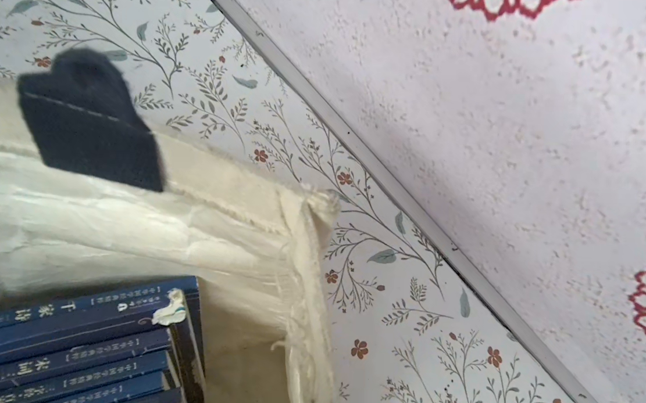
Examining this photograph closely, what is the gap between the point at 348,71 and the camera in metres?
0.469

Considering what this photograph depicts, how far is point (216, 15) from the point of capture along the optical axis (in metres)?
0.506

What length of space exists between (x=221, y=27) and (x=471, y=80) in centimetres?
30.3

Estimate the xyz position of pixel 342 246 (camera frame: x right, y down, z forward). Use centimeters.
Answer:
(2.2, 4.5, 40.3)

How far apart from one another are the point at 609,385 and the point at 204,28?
1.951 ft

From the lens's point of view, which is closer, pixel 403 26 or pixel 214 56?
pixel 403 26

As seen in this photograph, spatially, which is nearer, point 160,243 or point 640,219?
point 160,243

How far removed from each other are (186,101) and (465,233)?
33.4cm

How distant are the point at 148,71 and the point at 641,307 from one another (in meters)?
0.535

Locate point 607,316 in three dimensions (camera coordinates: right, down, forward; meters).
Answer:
(0.286, 0.107, 0.358)

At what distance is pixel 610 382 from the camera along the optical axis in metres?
0.388

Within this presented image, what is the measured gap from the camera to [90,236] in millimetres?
192

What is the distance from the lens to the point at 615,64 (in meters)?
0.269

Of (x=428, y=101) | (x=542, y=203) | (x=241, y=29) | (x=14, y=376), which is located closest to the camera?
(x=14, y=376)

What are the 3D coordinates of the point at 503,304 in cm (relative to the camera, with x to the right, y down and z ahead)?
(20.3, 10.8, 41.2)

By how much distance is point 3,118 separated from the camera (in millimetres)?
132

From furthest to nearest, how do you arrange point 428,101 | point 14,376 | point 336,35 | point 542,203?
1. point 336,35
2. point 428,101
3. point 542,203
4. point 14,376

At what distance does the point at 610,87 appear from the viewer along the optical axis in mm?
278

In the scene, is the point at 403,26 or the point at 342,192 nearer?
the point at 403,26

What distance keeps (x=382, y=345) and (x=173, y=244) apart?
236mm

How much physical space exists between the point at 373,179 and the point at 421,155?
6.0 centimetres

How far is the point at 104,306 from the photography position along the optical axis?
206 mm

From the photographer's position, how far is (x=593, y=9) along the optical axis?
0.873 ft
